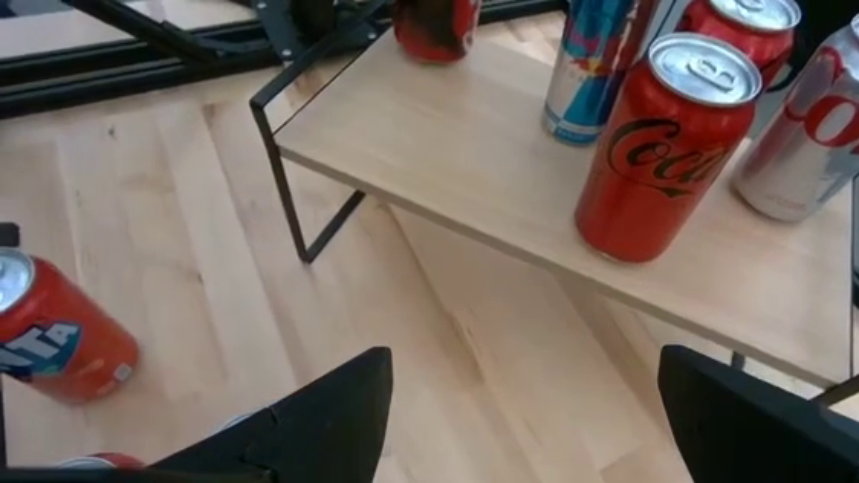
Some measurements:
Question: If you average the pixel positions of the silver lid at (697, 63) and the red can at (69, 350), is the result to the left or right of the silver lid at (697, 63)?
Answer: Left

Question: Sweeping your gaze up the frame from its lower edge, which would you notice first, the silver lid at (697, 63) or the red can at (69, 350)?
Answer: The red can

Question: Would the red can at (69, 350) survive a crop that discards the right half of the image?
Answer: Yes

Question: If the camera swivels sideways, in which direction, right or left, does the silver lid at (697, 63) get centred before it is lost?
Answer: Right

